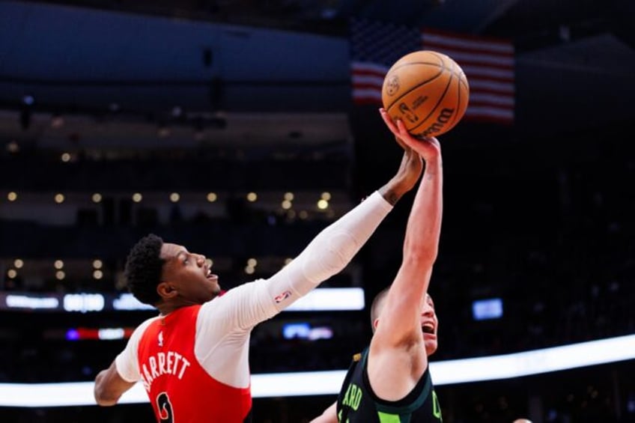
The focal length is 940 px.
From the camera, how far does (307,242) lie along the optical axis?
25.3m

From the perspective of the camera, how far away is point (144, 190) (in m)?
25.7

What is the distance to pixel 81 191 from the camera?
25.0 metres

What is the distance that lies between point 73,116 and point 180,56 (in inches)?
181

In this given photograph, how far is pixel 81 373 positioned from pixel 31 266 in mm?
6817

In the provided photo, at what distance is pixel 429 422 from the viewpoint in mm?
3031

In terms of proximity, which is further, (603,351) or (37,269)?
(37,269)

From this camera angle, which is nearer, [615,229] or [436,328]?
[436,328]

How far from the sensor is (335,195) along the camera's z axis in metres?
26.8

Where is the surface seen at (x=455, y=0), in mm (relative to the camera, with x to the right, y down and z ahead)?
(2684, -4103, 18328)

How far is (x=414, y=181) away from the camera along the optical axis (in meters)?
3.26

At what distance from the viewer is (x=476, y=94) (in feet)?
53.4

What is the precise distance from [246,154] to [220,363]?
81.3ft

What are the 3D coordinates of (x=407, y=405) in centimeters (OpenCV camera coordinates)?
(29, 62, 303)

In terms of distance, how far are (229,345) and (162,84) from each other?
794 inches

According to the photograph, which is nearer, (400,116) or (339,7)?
(400,116)

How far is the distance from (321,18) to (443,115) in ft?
52.4

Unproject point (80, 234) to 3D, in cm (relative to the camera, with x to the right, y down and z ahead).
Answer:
(-634, 62, 2522)

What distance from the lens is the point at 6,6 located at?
18.0 m

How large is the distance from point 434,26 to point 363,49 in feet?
12.7

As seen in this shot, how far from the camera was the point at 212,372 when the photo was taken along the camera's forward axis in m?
3.47

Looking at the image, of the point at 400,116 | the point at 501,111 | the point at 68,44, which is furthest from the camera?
the point at 68,44

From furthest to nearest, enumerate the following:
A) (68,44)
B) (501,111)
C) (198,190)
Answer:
1. (198,190)
2. (68,44)
3. (501,111)
